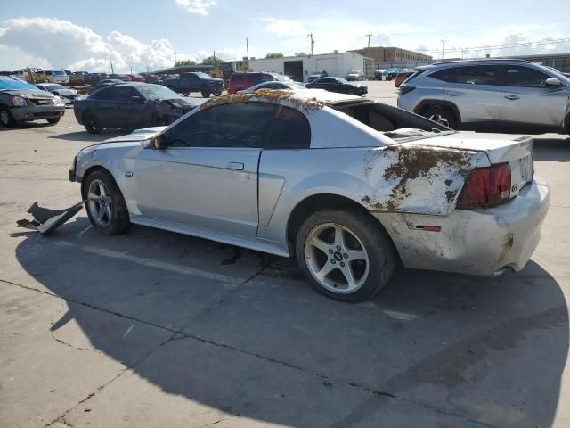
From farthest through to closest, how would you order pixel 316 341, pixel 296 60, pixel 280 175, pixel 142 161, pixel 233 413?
pixel 296 60
pixel 142 161
pixel 280 175
pixel 316 341
pixel 233 413

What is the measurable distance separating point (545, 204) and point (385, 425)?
2124 mm

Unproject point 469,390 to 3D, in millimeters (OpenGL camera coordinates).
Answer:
(1026, -976, -2602)

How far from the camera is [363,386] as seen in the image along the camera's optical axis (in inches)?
105

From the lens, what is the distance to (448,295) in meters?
3.72

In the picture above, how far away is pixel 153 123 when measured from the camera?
13305 mm

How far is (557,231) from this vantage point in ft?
15.9

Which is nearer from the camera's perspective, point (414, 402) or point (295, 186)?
point (414, 402)

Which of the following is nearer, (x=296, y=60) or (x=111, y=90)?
(x=111, y=90)

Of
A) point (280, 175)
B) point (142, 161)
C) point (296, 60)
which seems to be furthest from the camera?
point (296, 60)

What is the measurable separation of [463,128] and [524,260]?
23.9 ft

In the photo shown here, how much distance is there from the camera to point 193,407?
2.58 metres

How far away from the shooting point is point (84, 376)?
2889 millimetres

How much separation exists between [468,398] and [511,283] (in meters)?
1.63

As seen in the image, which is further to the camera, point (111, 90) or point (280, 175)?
point (111, 90)

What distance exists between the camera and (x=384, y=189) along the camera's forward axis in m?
3.24

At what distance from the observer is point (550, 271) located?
399cm

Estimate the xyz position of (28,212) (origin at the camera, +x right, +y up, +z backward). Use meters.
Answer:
(-3.21, 0.02, -5.87)

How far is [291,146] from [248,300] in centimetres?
128

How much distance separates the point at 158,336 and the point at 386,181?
192 centimetres

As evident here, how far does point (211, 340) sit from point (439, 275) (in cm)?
205

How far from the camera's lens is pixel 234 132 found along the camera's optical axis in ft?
13.8

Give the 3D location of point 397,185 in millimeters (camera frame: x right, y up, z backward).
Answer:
(769, 198, -3199)
